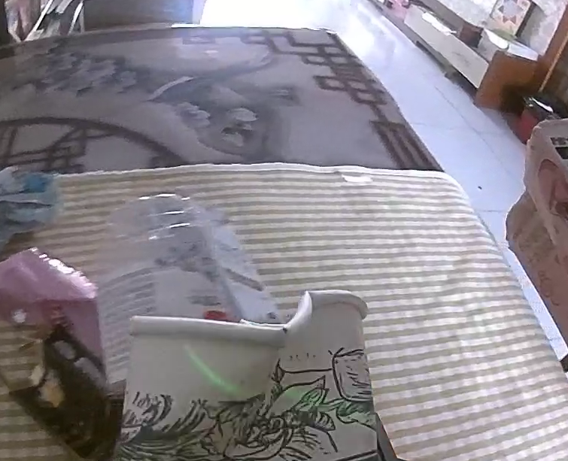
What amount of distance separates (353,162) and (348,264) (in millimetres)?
136

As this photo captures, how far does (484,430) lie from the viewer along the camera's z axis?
264 mm

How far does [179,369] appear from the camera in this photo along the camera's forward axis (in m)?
0.07

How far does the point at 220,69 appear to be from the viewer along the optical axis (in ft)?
1.78

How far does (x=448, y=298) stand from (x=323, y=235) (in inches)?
4.27

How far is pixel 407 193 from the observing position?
419 mm

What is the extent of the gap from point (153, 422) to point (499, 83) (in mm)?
2683

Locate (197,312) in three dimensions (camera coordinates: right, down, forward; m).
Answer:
(-0.038, 0.036, 0.200)

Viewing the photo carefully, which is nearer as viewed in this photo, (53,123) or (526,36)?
(53,123)

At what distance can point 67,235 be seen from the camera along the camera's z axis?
32.1 cm

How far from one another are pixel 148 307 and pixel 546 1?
9.455ft

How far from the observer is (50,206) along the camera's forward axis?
0.30 metres

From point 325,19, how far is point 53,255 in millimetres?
3007

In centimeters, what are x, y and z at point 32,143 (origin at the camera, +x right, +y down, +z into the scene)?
(-24.0, -9.4, 39.9)

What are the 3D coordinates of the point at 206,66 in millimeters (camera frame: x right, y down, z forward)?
(-93, -206, 545)

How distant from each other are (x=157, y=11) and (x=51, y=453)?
77.12 inches

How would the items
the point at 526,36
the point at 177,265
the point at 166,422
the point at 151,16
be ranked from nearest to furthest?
the point at 166,422 < the point at 177,265 < the point at 151,16 < the point at 526,36

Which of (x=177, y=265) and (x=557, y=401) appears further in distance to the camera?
(x=557, y=401)

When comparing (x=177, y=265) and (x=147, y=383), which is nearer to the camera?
(x=147, y=383)

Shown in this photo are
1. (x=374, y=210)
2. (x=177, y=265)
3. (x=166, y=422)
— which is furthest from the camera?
(x=374, y=210)

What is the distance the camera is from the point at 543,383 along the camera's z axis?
0.30m

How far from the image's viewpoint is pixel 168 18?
1.83 metres

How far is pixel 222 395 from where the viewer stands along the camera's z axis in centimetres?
7.5
